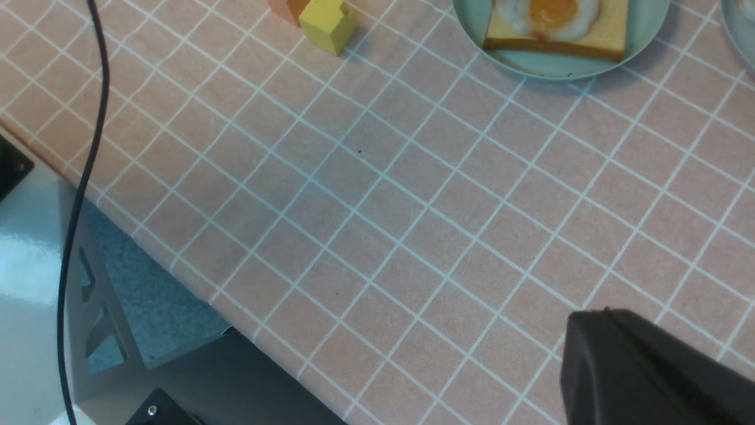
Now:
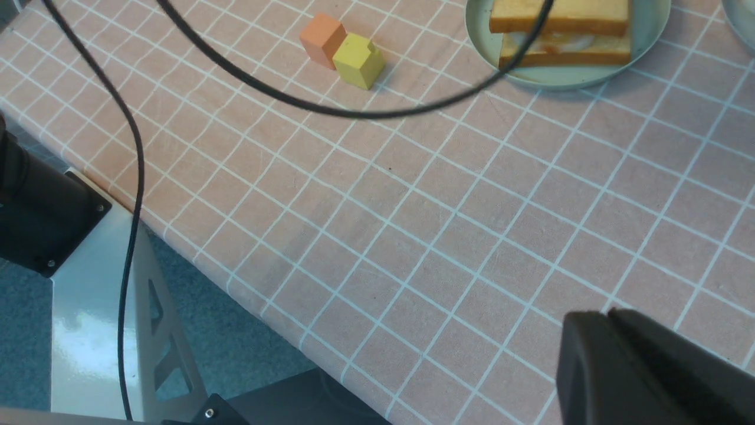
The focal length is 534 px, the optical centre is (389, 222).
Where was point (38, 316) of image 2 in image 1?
out of view
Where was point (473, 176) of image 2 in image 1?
[449, 169]
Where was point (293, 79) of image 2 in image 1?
[250, 33]
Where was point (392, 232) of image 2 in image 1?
[359, 223]
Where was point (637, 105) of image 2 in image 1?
[624, 107]
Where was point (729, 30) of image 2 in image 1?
[723, 34]
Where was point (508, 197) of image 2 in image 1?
[484, 195]
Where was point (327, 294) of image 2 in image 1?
[285, 286]
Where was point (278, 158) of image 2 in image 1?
[232, 126]
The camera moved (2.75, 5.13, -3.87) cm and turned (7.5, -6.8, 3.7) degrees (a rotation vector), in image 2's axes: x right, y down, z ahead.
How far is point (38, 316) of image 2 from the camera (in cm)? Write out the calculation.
Match in image 1: out of view, so can't triangulate
Estimated depth: about 146.9 cm
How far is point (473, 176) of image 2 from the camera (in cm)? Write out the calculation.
Match in image 1: (449, 169)
Lens distortion: small
Without the rotation = (449, 169) rotated by (-7.5, 6.8, -3.7) degrees = (513, 233)
Disparity in y = 233 - 176 = 57 px
Pixels from centre = 233 - 222 = 11 px
Depth = (focal length * move down - pixels from centre * move ahead) / disparity = (534 * 5.13 - 11 * (-3.87)) / 57 = (2739.42 - (-42.57)) / 57 = 2781.99 / 57 = 48.8 cm
